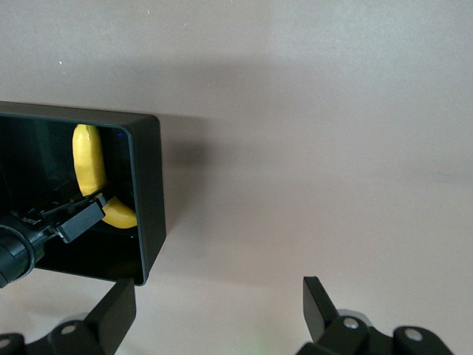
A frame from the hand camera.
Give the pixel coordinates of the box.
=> <147, 200>
